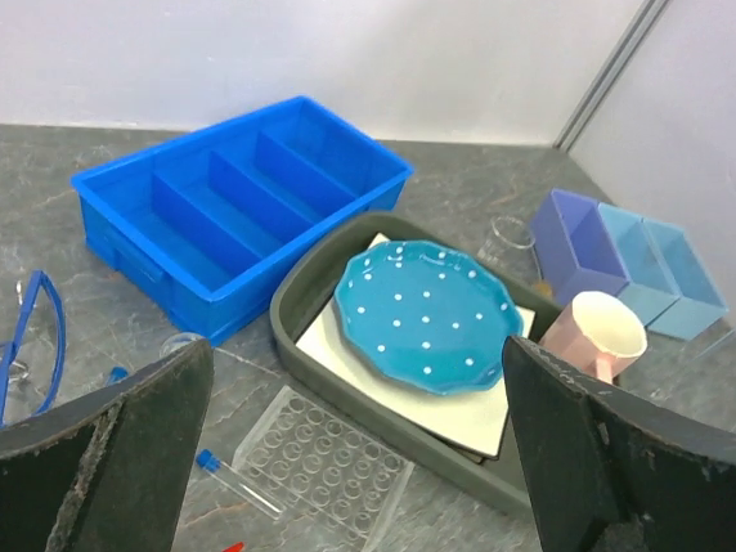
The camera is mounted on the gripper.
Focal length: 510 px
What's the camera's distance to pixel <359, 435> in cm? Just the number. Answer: 44.6
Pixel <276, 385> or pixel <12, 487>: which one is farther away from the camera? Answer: pixel <276, 385>
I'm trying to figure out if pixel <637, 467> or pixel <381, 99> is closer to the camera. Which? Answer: pixel <637, 467>
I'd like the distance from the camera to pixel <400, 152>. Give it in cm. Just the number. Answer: 83.7
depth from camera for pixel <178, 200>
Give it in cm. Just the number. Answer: 53.5
